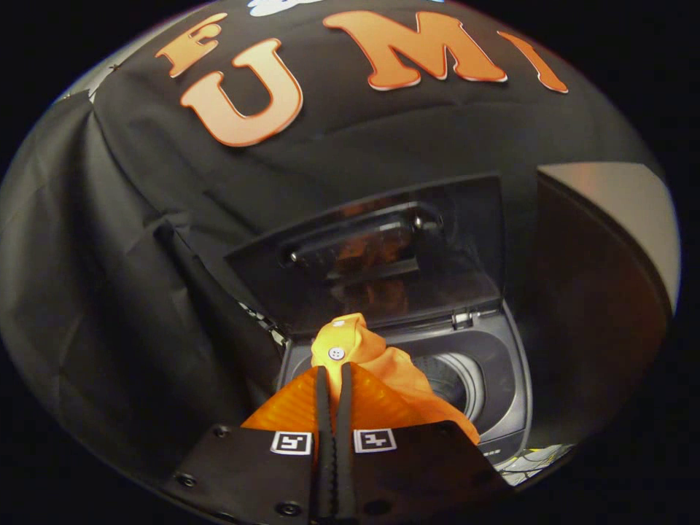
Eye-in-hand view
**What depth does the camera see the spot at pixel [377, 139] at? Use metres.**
0.485

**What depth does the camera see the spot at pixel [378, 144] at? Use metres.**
0.493

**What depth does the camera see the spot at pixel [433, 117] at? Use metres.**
0.428

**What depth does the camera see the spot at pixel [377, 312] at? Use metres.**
0.384

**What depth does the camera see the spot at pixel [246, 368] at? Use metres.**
0.747

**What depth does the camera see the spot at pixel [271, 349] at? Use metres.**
0.861

